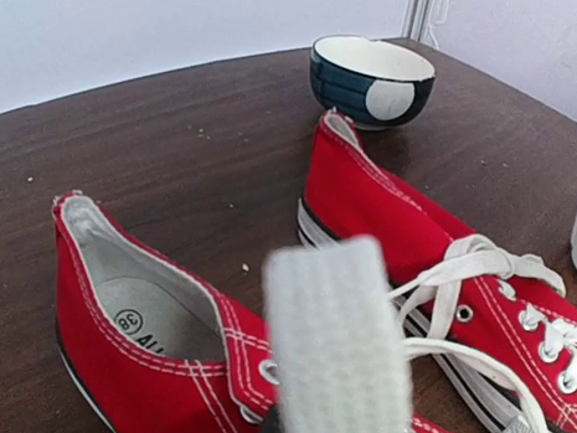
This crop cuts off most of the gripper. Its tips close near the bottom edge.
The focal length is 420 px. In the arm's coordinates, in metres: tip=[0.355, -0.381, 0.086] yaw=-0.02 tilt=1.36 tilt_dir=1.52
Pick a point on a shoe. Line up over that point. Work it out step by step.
Shoe: pixel (175, 380)
Going straight down, the gripper lands: below the picture
Offset right in the picture ≈ -0.034 m
Offset up in the picture ≈ 0.014 m
Picture right, in the arm's axes = (cos(yaw), sin(yaw)) = (cos(-0.02), sin(-0.02)) = (1.000, -0.020)
Picture up, in the arm's axes = (-sin(yaw), cos(yaw)) = (0.020, 1.000)
Move = offset right * picture right + offset up * picture up = -0.034 * (1.000, -0.020) + 0.014 * (0.020, 1.000) = (-0.034, 0.015) m
Goal = tip + move = (0.355, -0.381) + (-0.034, 0.015) = (0.321, -0.366) m
Distance to move = sqrt((-0.034)^2 + 0.015^2) = 0.037 m
Already lined up (within 0.02 m)? 0.037 >= 0.02, so no
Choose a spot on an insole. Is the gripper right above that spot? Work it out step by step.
Insole: pixel (145, 310)
Going straight down, the gripper lands: below the picture
Offset right in the picture ≈ -0.054 m
Offset up in the picture ≈ 0.049 m
Picture right, in the arm's axes = (cos(yaw), sin(yaw)) = (cos(-0.02), sin(-0.02)) = (1.000, -0.020)
Picture up, in the arm's axes = (-sin(yaw), cos(yaw)) = (0.020, 1.000)
Move = offset right * picture right + offset up * picture up = -0.054 * (1.000, -0.020) + 0.049 * (0.020, 1.000) = (-0.053, 0.050) m
Goal = tip + move = (0.355, -0.381) + (-0.053, 0.050) = (0.302, -0.331) m
Distance to move = sqrt((-0.053)^2 + 0.050^2) = 0.073 m
Lined up (within 0.02 m)? 0.073 >= 0.02, so no
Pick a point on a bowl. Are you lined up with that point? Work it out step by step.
Bowl: pixel (376, 82)
Going straight down, the gripper lands: below the picture
Offset right in the picture ≈ 0.062 m
Offset up in the picture ≈ 0.262 m
Picture right, in the arm's axes = (cos(yaw), sin(yaw)) = (cos(-0.02), sin(-0.02)) = (1.000, -0.020)
Picture up, in the arm's axes = (-sin(yaw), cos(yaw)) = (0.020, 1.000)
Move = offset right * picture right + offset up * picture up = 0.062 * (1.000, -0.020) + 0.262 * (0.020, 1.000) = (0.067, 0.261) m
Goal = tip + move = (0.355, -0.381) + (0.067, 0.261) = (0.422, -0.120) m
Distance to move = sqrt(0.067^2 + 0.261^2) = 0.269 m
Lined up (within 0.02 m)? 0.269 >= 0.02, so no
